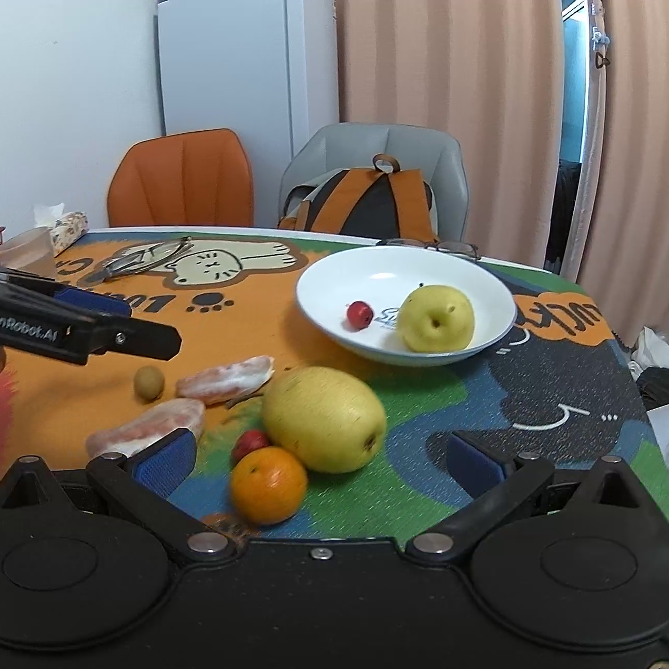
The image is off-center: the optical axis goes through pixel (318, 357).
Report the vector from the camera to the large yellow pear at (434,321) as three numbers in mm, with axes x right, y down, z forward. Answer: (81, -13, 266)
